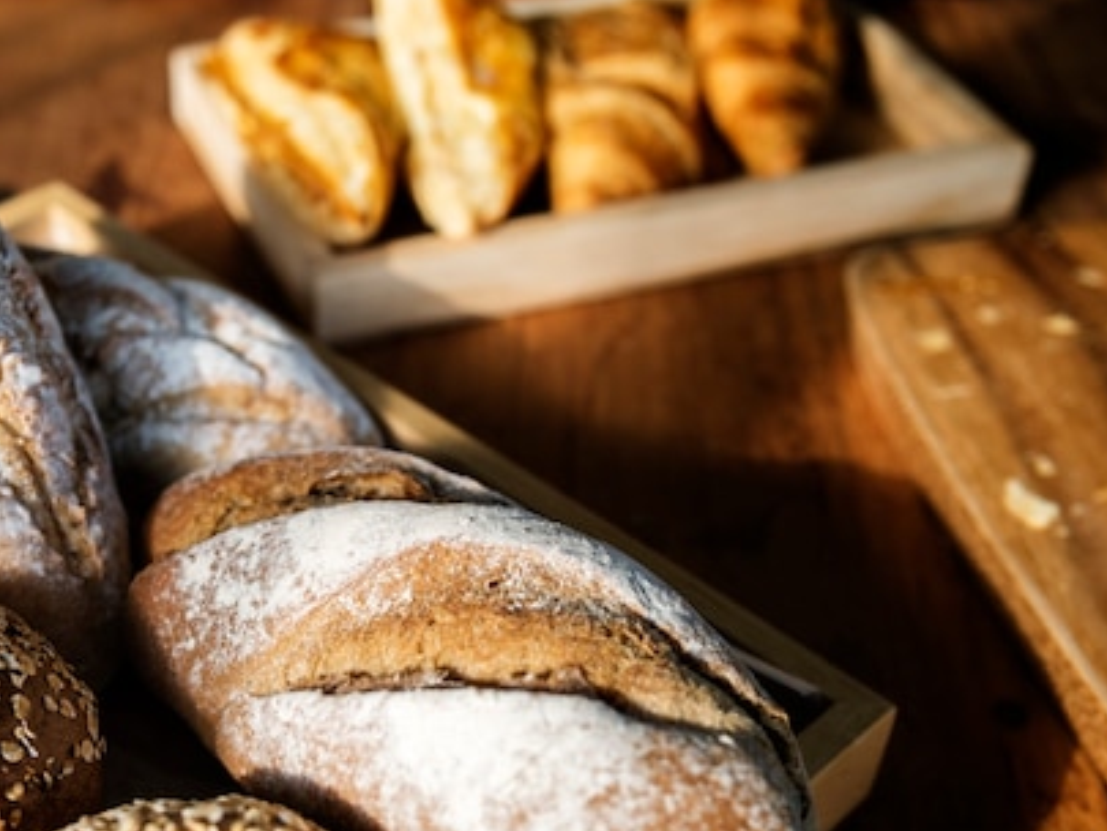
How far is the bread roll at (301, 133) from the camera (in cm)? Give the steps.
Endpoints: (237, 20), (368, 242)
Actual size ≈ 9.4 cm
Apparent size = √((368 − 237)² + (242 − 20)²) = 258 px
Focal length ≈ 1900 px
Depth = focal length × actual size / apparent size = 1900 × 9.4 / 258 = 69.2 cm
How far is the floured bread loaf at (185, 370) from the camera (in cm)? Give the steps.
Endpoints: (30, 252), (382, 442)
Actual size ≈ 11.6 cm
Apparent size = √((382 − 30)² + (442 − 252)²) = 400 px
Depth = focal length × actual size / apparent size = 1900 × 11.6 / 400 = 55.1 cm
